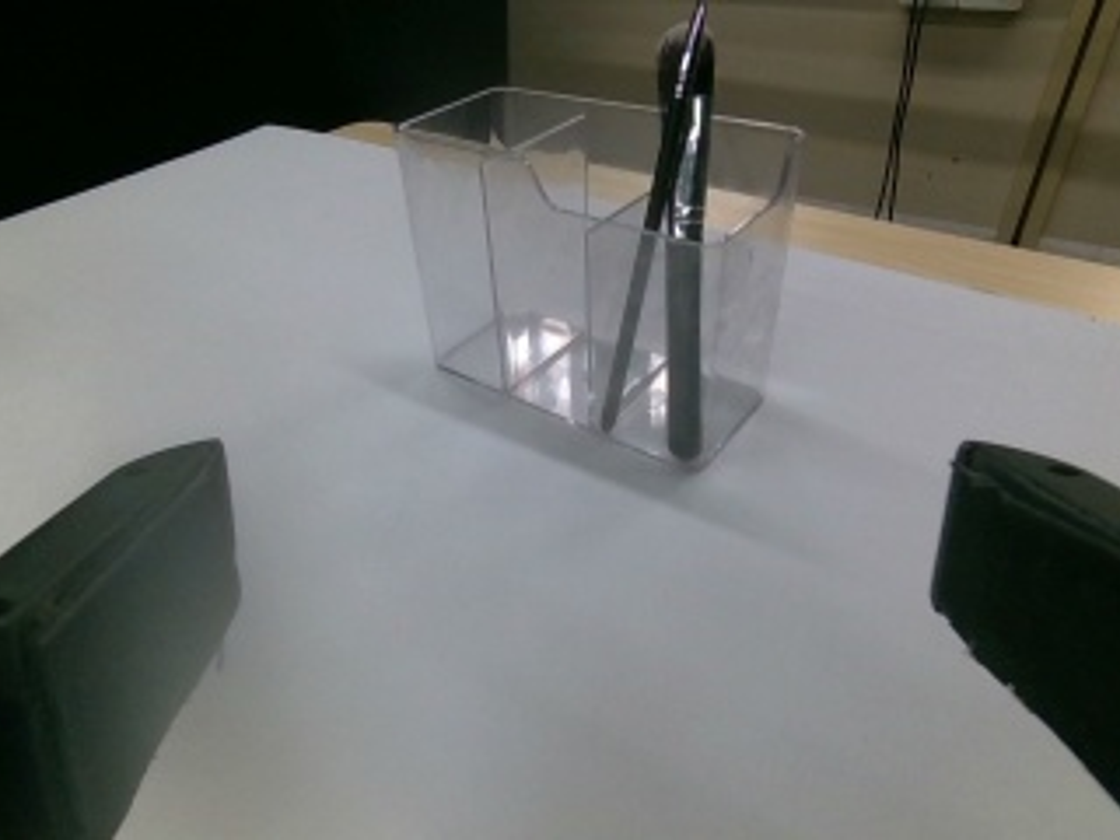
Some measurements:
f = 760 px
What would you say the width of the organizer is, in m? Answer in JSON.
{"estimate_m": 0.131}
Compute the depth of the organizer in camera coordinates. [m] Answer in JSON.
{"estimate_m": 0.233}
